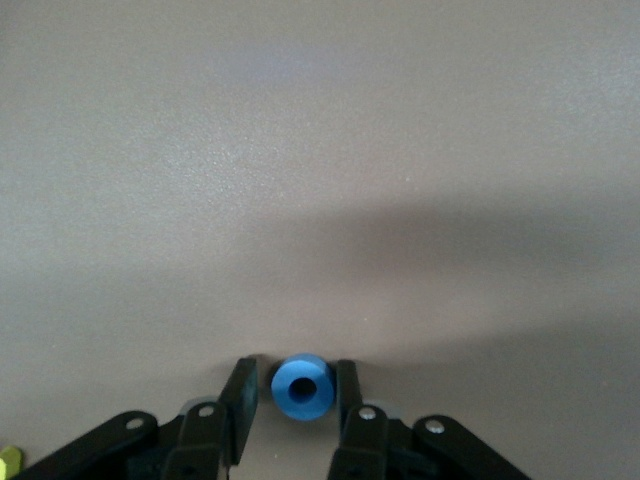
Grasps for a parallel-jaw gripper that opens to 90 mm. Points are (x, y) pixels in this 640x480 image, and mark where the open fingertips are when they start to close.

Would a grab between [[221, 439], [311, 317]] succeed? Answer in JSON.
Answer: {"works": false, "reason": "slips"}

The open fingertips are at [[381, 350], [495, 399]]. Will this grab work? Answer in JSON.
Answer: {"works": false, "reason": "misses"}

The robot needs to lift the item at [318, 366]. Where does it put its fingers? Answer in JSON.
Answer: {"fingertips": [[249, 364], [361, 403]]}

